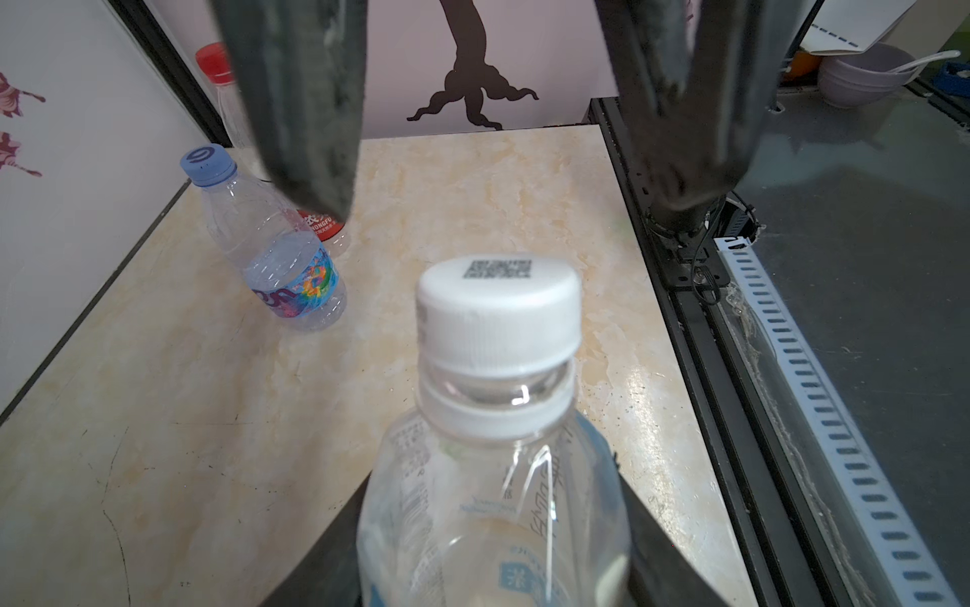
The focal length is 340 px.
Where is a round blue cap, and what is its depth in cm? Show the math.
Pixel: (207, 162)
Endpoints: (196, 148), (221, 183)
Apparent size = sqrt((221 - 196)**2 + (183 - 148)**2) = 43 px
Actual size ~ 3.1 cm
Distance = focal length * actual size / apparent size = 340 * 3.1 / 43 = 24.5 cm
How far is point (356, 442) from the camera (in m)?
0.32
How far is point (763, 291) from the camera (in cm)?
38.2
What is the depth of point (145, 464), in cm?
31.9
